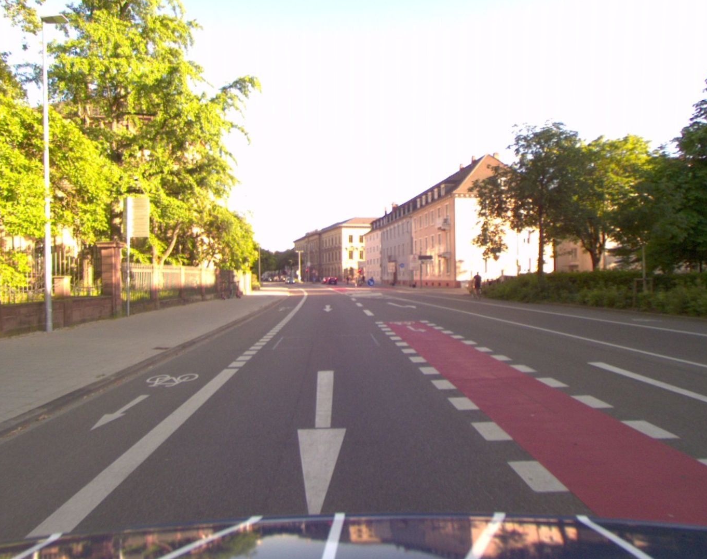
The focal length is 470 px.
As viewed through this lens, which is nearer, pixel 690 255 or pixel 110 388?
pixel 110 388

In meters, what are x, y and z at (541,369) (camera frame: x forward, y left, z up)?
(8.22, -3.21, -1.54)

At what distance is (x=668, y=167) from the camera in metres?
25.2

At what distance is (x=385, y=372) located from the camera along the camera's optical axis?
8124 millimetres

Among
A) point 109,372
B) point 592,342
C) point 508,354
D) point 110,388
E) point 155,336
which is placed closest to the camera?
point 110,388

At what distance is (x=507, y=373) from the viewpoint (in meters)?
7.75

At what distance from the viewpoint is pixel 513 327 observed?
14.1 m

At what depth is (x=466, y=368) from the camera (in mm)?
8276

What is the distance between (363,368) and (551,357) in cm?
370

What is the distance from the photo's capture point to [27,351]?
33.0 feet

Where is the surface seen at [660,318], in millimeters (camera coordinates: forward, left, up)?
(17529, -11150, -1407)

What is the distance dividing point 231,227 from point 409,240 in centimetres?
4847

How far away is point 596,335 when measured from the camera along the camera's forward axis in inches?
488

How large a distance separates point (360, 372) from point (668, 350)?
659 cm

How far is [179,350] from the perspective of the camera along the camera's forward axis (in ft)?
35.0

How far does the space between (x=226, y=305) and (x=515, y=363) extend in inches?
773

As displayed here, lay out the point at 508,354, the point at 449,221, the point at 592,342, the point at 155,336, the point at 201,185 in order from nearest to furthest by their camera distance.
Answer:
the point at 508,354 < the point at 592,342 < the point at 155,336 < the point at 201,185 < the point at 449,221

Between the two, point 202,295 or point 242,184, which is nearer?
point 202,295

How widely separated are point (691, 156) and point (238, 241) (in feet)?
89.5

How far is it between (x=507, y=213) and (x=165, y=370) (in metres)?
25.3

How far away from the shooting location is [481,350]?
1010cm

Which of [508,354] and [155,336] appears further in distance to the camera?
[155,336]

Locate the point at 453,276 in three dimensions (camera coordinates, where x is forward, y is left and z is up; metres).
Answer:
(57.73, -12.12, 0.37)
